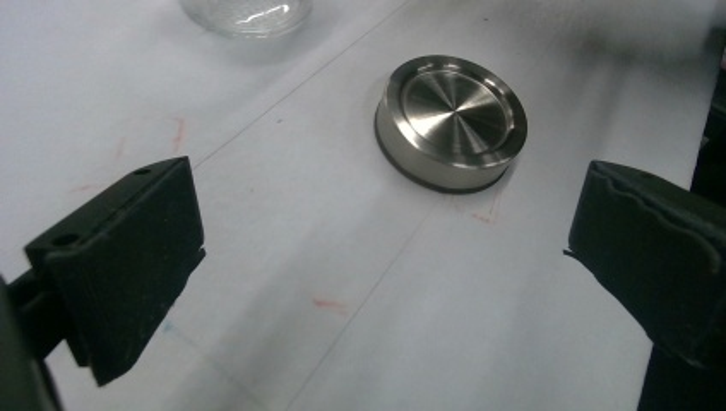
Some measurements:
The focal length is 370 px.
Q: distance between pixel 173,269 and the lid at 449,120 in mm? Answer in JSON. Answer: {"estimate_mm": 141}
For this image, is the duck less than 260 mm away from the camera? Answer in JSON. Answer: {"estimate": null}
